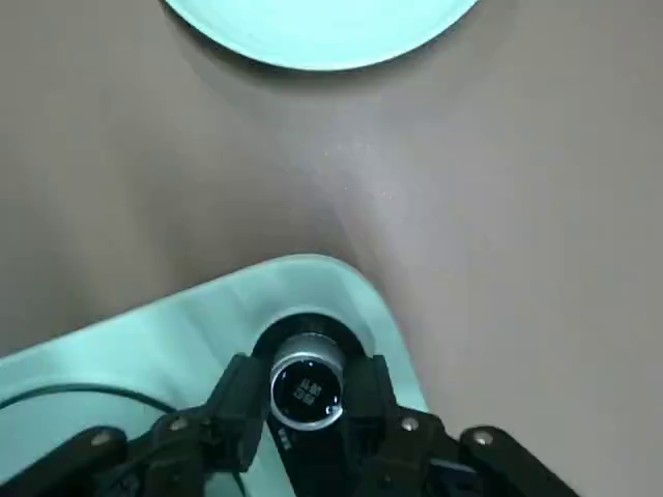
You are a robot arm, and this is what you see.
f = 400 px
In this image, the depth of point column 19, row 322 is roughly 0.227 m.
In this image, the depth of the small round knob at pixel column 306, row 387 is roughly 0.152 m.
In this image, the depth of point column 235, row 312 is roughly 0.172 m.
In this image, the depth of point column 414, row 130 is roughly 0.219 m.
